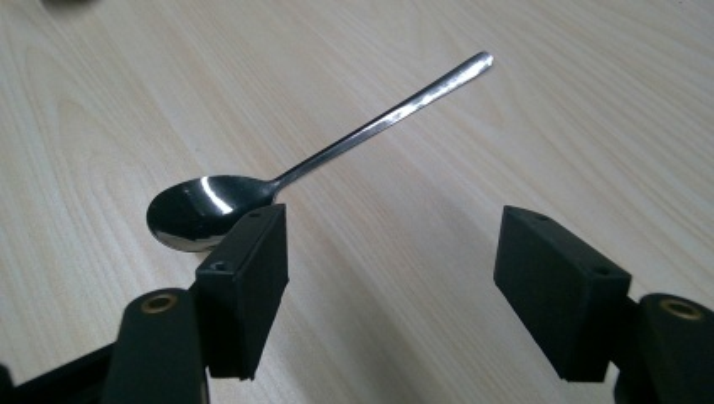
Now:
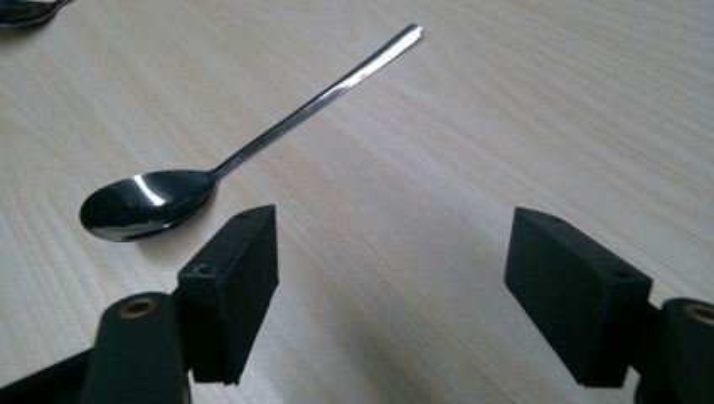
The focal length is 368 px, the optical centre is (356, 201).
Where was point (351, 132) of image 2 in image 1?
[411, 159]
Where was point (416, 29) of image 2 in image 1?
[486, 58]
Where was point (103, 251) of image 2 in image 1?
[159, 250]
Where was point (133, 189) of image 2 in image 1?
[203, 196]
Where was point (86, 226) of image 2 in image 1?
[151, 228]
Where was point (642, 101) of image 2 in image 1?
[701, 168]
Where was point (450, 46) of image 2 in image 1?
[517, 80]
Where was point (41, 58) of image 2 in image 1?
[98, 30]
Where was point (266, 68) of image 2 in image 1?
[331, 76]
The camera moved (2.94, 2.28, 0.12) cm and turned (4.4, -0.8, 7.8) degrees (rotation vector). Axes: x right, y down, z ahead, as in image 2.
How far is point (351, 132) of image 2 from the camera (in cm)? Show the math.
In image 1: (411, 159)
Lens distortion: small
With the camera's turn undone = (411, 159) rotated by (-4.4, 0.8, -7.8) degrees = (412, 180)
Disparity in x = 412 − 351 = 61 px
Pixels from centre = 412 − 356 = 56 px
Depth = (focal length × move right − pixels from centre × move ahead) ÷ disparity = (368 × 2.94 − 56 × 0.12) ÷ 61 = (1081.92 − 6.72) ÷ 61 = 1075.2 ÷ 61 = 17.6 cm
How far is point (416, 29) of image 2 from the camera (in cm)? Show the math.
In image 1: (486, 58)
Lens distortion: small
With the camera's turn undone = (486, 58) rotated by (-4.4, 0.8, -7.8) degrees = (470, 73)
Disparity in x = 470 − 416 = 54 px
Pixels from centre = 470 − 356 = 114 px
Depth = (focal length × move right − pixels from centre × move ahead) ÷ disparity = (368 × 2.94 − 114 × 0.12) ÷ 54 = (1081.92 − 13.68) ÷ 54 = 1068.24 ÷ 54 = 19.8 cm
